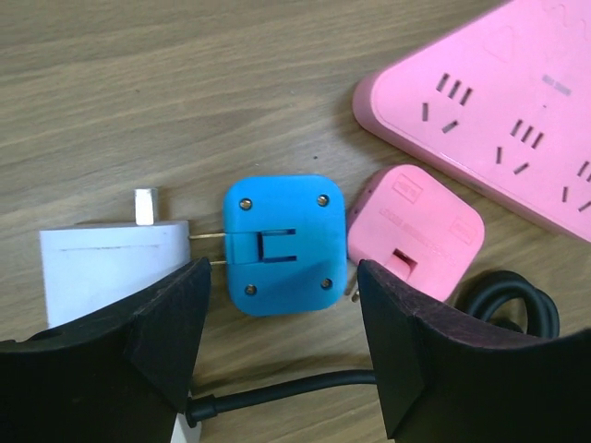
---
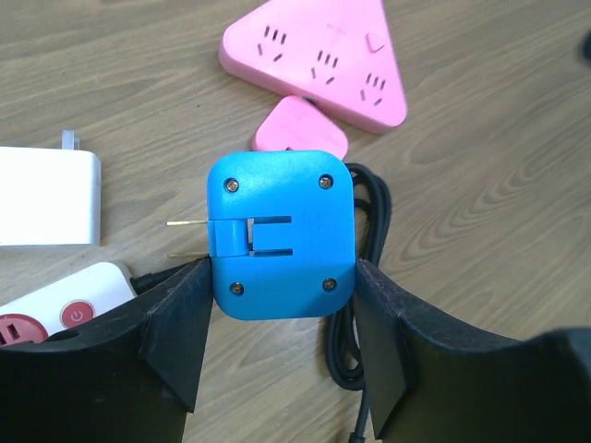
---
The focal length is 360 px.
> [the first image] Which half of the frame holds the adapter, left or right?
right
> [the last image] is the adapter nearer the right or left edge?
left
